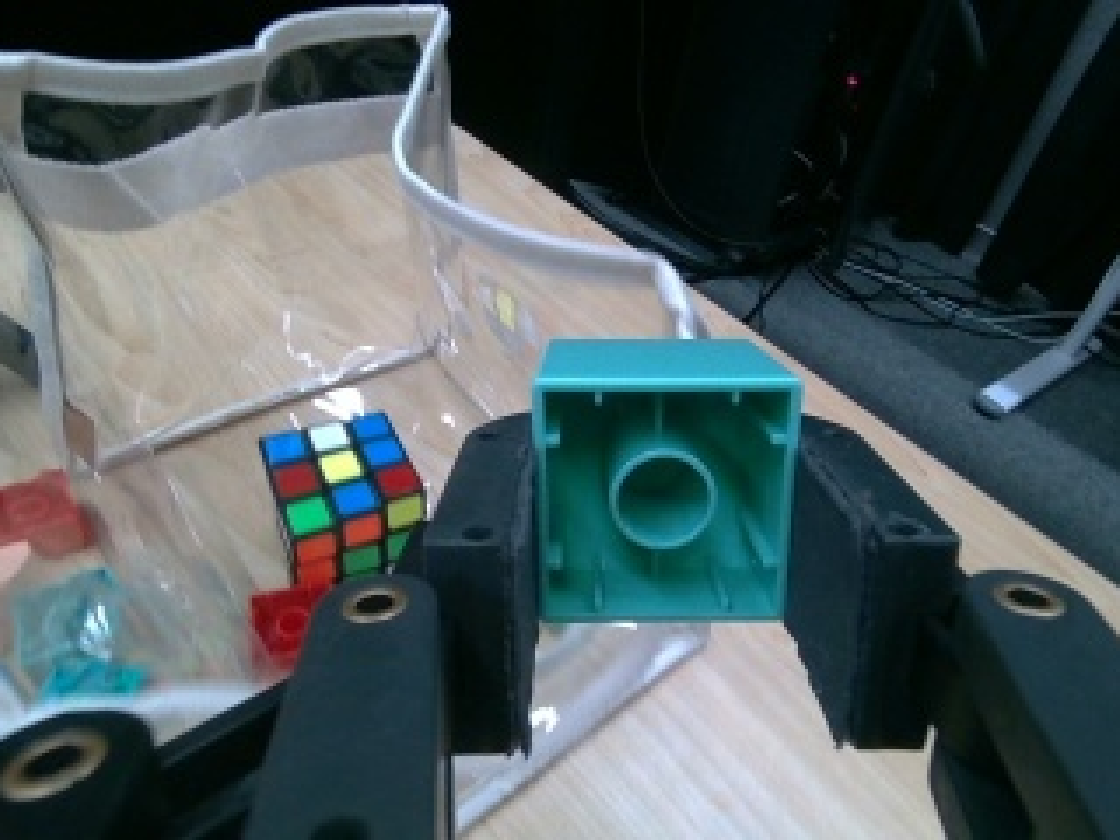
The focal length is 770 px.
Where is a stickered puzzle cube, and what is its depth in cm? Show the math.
Position in the image: (344, 477)
Edge pixels: (280, 514), (419, 479)
Size in the image = sqrt((419 - 280)^2 + (514 - 479)^2) = 143 px
Real size ≈ 5.5 cm
Depth = focal length * real size / size in the image = 770 * 5.5 / 143 = 29.6 cm
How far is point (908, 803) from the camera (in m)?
0.307
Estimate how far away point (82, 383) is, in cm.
31.4
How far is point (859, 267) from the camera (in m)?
1.933
